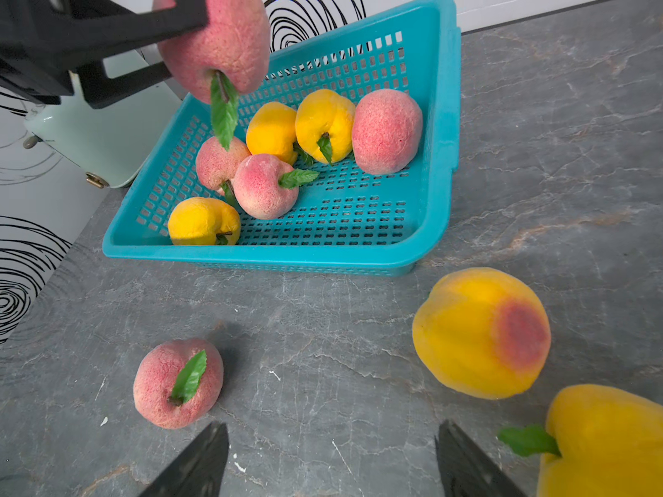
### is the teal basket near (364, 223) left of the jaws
no

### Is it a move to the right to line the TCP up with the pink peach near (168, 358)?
no

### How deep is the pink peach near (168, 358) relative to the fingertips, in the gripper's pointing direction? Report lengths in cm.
Looks like 11.5 cm.

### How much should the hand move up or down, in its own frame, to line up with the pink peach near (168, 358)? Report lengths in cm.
In the gripper's own frame, the vertical correction needed to align with the pink peach near (168, 358) is 10.2 cm down.

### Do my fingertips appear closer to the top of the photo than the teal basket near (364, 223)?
No.

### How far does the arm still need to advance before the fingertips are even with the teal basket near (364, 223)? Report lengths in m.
That'd be 0.217 m.

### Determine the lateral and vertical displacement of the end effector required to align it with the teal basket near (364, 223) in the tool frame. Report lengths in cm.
It's 3.1 cm to the right and 2.4 cm down in the gripper's frame.

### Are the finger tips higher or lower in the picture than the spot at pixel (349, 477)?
The finger tips are higher in the picture.

